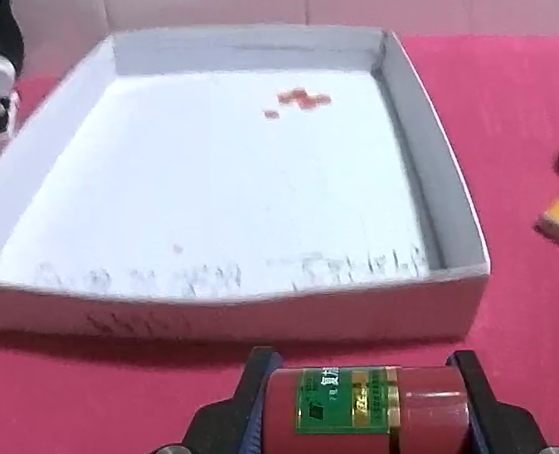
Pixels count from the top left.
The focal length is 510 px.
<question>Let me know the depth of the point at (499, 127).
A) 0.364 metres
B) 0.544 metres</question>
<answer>A</answer>
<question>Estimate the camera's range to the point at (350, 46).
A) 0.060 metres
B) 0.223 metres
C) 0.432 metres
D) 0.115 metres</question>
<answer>C</answer>
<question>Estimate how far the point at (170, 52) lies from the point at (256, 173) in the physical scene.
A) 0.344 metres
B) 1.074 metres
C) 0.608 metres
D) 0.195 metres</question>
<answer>D</answer>
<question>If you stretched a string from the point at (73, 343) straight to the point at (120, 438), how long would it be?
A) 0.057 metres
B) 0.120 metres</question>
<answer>A</answer>
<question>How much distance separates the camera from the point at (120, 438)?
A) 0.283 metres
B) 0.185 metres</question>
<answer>B</answer>
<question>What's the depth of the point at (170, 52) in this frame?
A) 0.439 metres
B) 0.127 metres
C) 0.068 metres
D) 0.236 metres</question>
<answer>A</answer>
